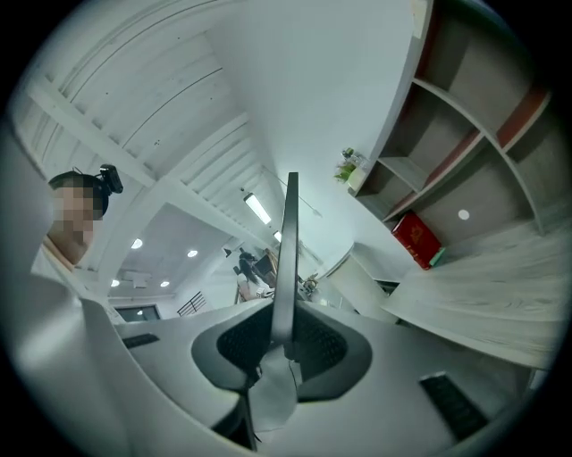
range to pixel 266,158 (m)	1.8
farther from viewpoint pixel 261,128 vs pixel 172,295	pixel 172,295
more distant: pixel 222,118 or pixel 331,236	pixel 331,236
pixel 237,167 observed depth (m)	1.9
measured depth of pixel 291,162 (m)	1.3
